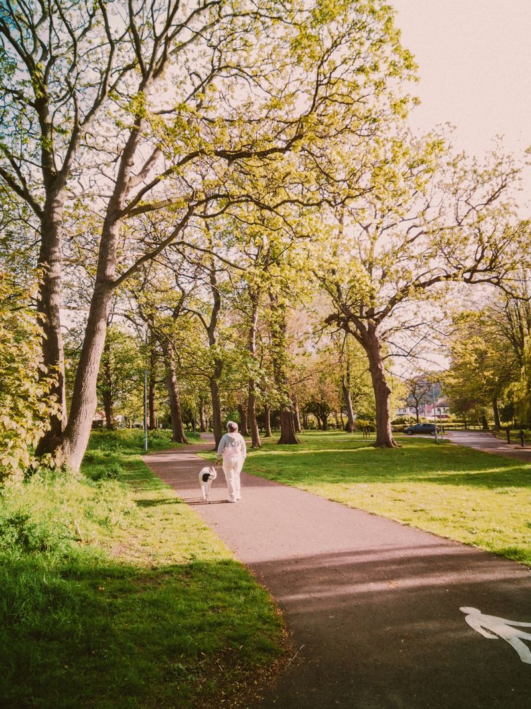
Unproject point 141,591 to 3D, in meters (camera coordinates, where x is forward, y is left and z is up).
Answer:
(4.40, 1.45, -2.78)

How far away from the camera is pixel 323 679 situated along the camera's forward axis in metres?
3.05

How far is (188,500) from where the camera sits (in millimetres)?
9508

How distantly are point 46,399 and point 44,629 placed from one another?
3.78m

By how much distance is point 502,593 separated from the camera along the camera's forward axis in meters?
4.27

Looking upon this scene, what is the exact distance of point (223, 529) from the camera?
7020mm

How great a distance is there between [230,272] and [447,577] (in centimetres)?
933

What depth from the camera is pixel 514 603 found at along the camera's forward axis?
4.04m

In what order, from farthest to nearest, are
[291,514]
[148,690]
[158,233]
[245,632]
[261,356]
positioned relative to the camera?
[261,356] > [158,233] > [291,514] > [245,632] > [148,690]

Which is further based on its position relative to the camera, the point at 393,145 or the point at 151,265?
the point at 151,265

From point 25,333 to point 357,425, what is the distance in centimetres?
4167

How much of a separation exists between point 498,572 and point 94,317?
9.72 m

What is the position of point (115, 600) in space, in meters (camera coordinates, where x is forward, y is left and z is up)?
(4.09, 1.64, -2.68)

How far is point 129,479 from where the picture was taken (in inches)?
487

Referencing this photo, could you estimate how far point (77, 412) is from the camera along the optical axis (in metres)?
9.49

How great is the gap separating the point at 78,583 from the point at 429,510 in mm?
6689

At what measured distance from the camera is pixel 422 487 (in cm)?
1062

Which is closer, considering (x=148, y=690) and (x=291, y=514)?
(x=148, y=690)

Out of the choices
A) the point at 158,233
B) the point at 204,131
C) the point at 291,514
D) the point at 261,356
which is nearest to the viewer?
the point at 291,514

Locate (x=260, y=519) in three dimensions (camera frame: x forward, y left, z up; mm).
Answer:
(7602, 101, -3332)

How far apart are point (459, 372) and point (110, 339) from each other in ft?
112

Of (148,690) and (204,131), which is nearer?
(148,690)

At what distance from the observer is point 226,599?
4.23 m
